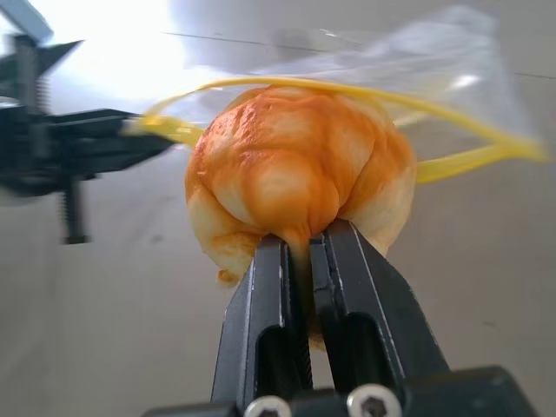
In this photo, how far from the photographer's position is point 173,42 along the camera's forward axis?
43.4cm

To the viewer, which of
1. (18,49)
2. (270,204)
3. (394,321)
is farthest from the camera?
(18,49)

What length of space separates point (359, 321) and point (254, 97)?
2.78 inches

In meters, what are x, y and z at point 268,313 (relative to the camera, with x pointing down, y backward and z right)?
(0.020, -0.064, -0.001)

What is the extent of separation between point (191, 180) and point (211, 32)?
0.379 metres

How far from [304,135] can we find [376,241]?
0.040 m

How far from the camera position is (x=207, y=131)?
10.7 cm

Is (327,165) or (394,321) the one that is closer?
(394,321)

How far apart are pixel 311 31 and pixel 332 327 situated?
0.322 m

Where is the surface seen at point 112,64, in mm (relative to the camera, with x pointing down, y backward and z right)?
(-185, -438, -213)

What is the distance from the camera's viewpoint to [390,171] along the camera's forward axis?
9.9 cm

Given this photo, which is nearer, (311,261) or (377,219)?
(311,261)

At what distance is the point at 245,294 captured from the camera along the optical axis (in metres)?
0.069

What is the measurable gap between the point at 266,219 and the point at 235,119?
34 mm

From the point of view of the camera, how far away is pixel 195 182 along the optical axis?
103 millimetres

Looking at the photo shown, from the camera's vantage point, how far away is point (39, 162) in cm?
18.5

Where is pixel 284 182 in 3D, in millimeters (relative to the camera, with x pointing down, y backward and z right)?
(-6, -80, 2)

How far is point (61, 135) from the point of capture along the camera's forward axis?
0.639 ft

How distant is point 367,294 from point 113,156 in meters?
0.183

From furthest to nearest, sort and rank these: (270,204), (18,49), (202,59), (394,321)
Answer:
1. (202,59)
2. (18,49)
3. (270,204)
4. (394,321)

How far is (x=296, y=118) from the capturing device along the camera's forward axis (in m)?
0.091

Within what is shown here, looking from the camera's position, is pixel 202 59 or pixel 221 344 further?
pixel 202 59

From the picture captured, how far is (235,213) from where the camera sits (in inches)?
3.57
